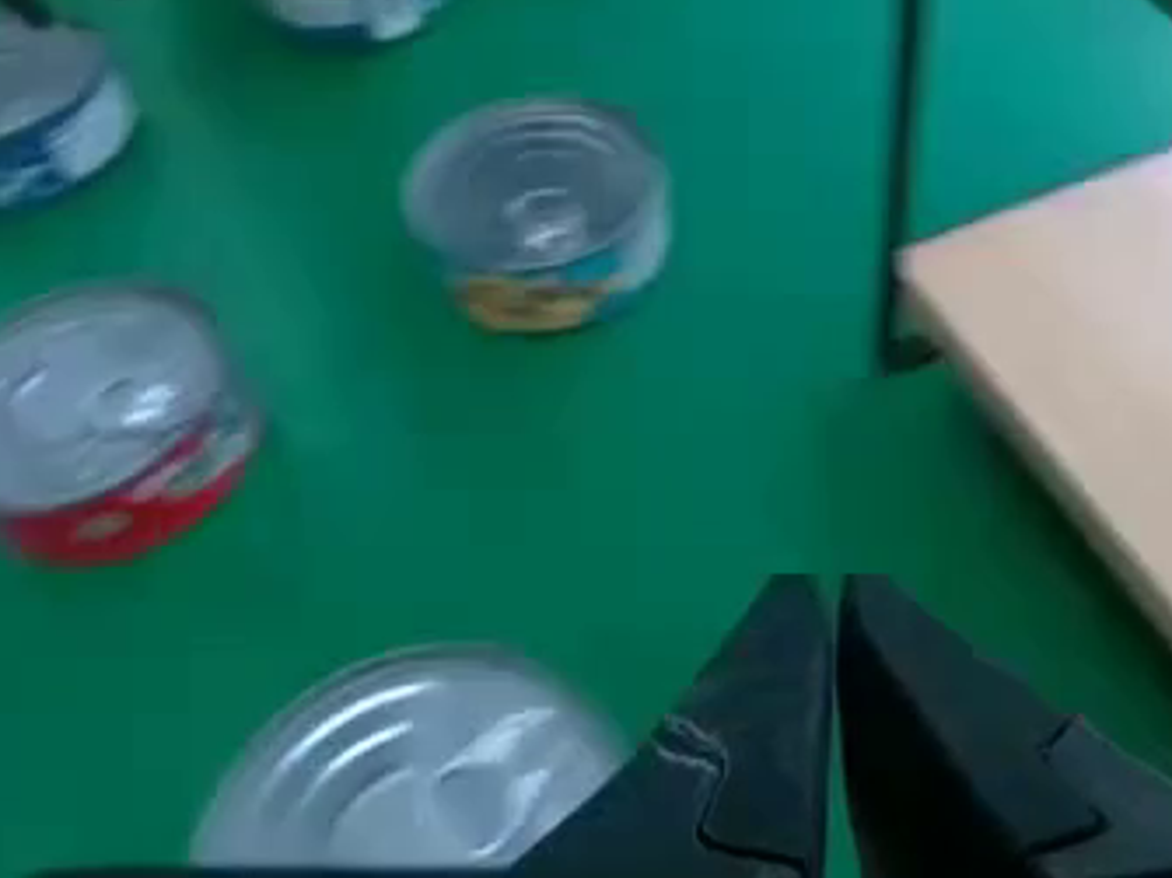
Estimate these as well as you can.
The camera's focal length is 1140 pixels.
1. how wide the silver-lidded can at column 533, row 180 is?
0.083m
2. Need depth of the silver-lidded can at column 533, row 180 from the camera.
0.377m
